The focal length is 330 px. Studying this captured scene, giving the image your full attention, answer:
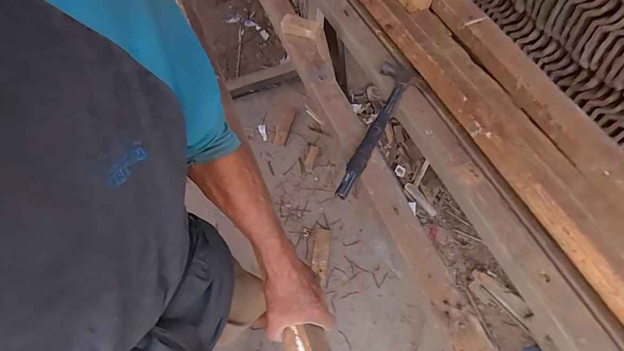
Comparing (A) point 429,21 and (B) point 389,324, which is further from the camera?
(B) point 389,324

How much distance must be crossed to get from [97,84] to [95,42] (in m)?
0.02

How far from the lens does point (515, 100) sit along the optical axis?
2.094ft

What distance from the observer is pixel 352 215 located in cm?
139.6

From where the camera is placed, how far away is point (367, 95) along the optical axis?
5.488 ft

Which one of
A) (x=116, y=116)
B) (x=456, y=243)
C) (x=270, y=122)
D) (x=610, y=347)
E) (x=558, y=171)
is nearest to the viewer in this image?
(x=116, y=116)

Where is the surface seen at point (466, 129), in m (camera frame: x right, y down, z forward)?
(0.296, -0.088, 0.640)

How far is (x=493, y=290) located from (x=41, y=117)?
4.756 ft

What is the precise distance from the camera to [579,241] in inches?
20.09

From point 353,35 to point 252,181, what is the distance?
498mm

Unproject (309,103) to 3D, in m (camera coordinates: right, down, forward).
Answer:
(-0.015, -0.359, 1.681)

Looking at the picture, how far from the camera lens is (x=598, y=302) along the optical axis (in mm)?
500

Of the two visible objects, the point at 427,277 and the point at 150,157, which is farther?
the point at 427,277

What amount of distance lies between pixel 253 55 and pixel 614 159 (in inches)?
67.43

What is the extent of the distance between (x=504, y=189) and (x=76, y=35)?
2.062 feet

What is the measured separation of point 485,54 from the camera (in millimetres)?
672

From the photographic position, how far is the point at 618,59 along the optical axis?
112.6 centimetres

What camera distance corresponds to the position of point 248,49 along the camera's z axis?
1907mm

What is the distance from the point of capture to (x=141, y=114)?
0.776 feet

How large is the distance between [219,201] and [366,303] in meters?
0.97

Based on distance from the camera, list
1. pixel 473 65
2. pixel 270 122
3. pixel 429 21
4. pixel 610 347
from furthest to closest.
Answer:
pixel 270 122 → pixel 429 21 → pixel 473 65 → pixel 610 347

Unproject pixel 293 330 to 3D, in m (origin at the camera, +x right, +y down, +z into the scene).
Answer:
(-0.026, 0.224, 0.483)
